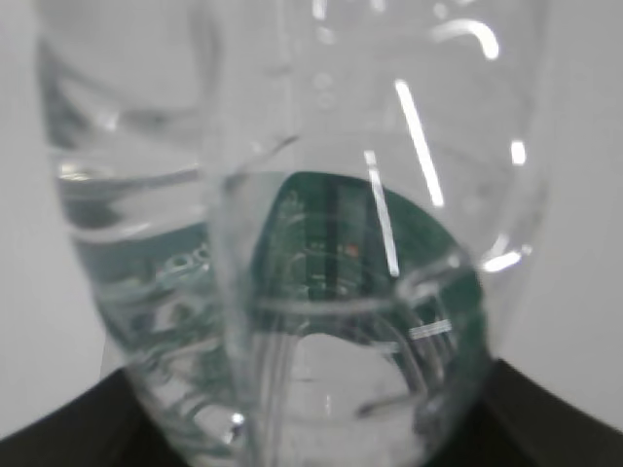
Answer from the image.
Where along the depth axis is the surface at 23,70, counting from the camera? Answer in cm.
35.7cm, roughly.

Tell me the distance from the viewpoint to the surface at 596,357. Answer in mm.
237mm, roughly.

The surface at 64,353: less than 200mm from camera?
no

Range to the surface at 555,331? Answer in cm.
Close to 25.2cm.

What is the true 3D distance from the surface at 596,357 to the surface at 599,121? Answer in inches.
They're about 4.7in apart.

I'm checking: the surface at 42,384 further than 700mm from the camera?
no

